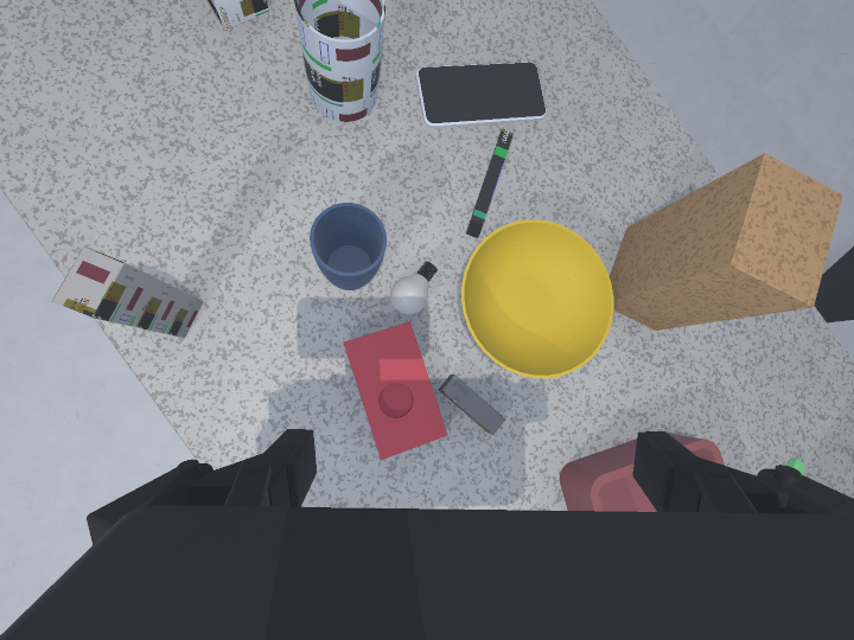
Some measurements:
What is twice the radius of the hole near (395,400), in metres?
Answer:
0.034
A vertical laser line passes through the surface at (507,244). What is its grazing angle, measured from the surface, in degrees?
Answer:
39
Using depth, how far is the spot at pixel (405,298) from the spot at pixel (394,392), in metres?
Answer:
0.094
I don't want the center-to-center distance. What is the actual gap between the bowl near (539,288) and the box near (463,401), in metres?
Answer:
0.038
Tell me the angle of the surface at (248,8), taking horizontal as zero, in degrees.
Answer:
90
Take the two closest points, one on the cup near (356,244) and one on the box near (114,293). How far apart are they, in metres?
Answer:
0.115
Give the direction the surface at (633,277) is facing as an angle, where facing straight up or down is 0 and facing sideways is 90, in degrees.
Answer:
90
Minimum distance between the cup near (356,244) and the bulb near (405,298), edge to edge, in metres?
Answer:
0.021
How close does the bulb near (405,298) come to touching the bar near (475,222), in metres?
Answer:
0.060
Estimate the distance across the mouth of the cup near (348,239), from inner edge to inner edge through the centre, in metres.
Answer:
0.057
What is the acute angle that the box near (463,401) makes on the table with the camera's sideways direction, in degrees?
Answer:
40
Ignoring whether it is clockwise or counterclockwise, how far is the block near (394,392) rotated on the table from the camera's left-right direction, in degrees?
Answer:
71
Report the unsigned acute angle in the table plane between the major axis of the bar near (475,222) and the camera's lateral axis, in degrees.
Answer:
71
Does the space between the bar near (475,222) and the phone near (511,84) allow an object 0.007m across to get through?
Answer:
Yes.
